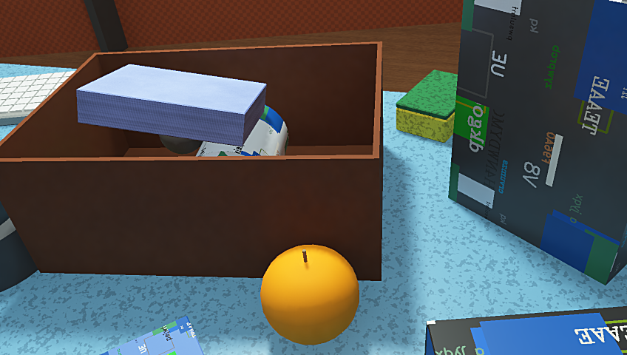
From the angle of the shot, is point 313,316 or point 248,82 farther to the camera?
point 248,82

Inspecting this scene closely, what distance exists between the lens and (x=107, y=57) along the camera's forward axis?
55.8 cm

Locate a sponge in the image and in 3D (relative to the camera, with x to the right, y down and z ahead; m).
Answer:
(429, 107), at (0.125, -0.075, 0.577)

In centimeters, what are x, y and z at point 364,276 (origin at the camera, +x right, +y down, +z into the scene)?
(4.1, 8.0, 43.0)

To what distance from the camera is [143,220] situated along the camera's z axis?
42.0 cm

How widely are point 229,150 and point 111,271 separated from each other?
146 mm

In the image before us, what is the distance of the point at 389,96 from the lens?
0.678 metres

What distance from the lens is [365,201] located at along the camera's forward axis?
0.383m

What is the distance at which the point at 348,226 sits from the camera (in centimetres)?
40.0

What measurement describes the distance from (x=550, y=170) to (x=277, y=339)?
23.9 centimetres

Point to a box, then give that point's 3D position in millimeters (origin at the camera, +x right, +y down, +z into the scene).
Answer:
[173,104], at (-109, -57, 415)

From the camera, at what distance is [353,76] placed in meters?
0.540

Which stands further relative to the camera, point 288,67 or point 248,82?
point 288,67

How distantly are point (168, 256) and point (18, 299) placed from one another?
0.440 ft

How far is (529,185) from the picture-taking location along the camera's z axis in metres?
0.422

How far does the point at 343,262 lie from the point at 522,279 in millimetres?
151

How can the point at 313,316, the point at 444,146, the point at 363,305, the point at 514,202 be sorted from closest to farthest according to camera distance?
the point at 313,316 → the point at 363,305 → the point at 514,202 → the point at 444,146

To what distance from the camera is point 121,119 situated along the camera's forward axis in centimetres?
42.3

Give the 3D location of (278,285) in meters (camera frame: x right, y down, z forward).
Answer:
(-0.024, 0.072, 0.358)
